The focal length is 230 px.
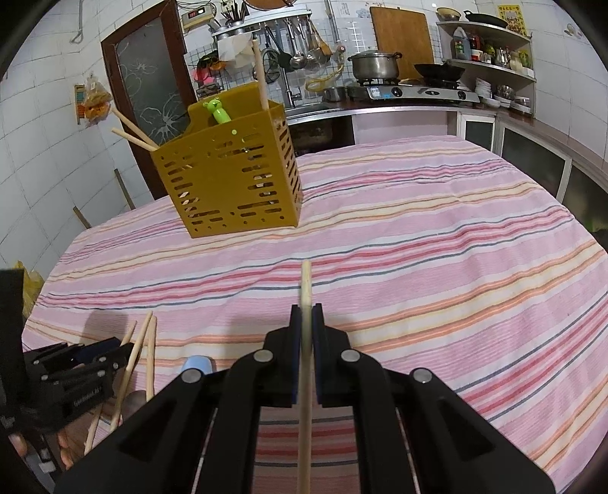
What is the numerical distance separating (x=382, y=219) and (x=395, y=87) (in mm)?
1009

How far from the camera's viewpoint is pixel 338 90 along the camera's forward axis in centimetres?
116.0

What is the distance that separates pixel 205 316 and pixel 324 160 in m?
0.304

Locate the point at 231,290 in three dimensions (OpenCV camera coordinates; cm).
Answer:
(-6.6, 3.7, 20.0)

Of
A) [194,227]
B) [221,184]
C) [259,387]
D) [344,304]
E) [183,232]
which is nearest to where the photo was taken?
[259,387]

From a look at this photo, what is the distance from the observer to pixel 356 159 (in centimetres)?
35.2

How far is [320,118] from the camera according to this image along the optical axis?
0.871m

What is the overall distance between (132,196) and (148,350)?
6.368 ft

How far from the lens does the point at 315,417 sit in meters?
0.110

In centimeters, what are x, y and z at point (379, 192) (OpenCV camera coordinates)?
(9.1, -7.0, 27.1)

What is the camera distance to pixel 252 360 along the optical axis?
0.228 feet

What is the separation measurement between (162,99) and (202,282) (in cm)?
163.7

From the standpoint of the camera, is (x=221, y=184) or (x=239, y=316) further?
(x=221, y=184)

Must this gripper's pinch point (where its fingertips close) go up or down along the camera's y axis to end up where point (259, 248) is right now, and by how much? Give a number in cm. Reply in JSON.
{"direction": "up", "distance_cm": 3.8}

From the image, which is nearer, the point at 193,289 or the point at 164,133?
the point at 193,289

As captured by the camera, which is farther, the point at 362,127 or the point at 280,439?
the point at 362,127

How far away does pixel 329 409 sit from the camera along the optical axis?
0.112 m

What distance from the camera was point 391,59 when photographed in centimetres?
80.8

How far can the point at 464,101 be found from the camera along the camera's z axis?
861 millimetres

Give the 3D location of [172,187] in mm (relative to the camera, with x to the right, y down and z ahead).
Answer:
(-160, -74, 243)

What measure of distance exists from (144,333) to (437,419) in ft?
0.776

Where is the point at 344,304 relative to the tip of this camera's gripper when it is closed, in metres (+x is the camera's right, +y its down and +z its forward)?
(0.028, 0.004, 0.038)

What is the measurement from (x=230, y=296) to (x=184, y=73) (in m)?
1.612

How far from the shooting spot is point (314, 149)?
1052 mm

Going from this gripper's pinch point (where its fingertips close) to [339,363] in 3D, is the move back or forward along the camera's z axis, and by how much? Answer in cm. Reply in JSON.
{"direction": "back", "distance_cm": 5.8}

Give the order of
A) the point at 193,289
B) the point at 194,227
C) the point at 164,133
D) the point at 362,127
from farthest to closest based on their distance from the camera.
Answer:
the point at 164,133, the point at 362,127, the point at 194,227, the point at 193,289

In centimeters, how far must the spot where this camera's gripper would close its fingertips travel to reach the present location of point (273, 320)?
4.9
